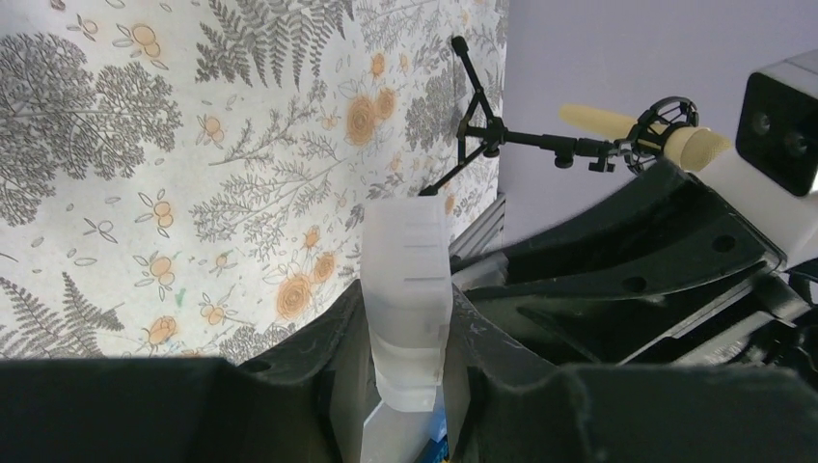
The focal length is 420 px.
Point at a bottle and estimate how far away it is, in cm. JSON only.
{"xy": [404, 246], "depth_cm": 11.7}
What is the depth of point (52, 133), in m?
0.20
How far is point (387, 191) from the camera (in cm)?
45.9
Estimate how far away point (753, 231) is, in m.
0.16
